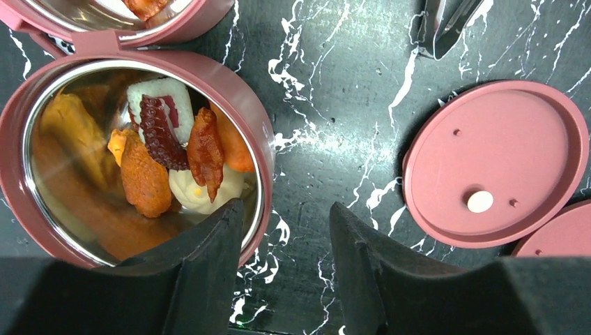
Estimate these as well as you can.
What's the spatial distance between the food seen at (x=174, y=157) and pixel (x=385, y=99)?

16.1 cm

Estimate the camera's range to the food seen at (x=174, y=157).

19.0 cm

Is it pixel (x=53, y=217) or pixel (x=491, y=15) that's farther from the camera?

pixel (x=491, y=15)

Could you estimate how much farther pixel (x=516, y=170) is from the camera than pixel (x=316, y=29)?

3.7 cm

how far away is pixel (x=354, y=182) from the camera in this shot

26.3 cm

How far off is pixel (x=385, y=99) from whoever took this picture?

23.4 cm

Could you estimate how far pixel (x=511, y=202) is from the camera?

26.2 cm

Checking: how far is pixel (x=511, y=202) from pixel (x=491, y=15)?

15.6 cm

